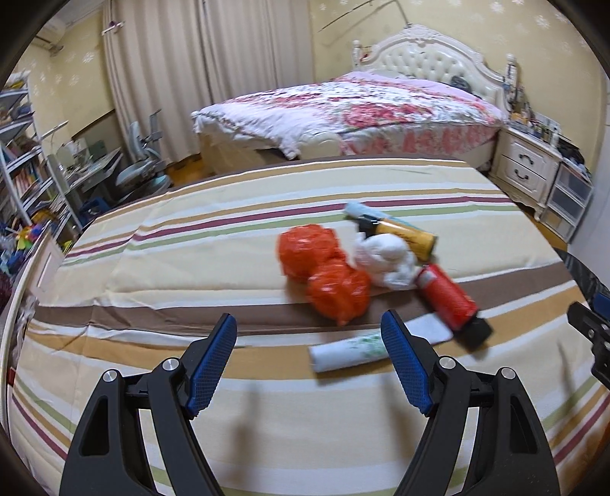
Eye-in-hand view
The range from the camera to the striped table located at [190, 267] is 0.206 meters.
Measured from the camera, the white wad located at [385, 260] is 0.153 meters away.
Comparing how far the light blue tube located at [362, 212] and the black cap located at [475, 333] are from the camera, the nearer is the black cap.
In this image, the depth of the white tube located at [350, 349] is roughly 0.125 meters.
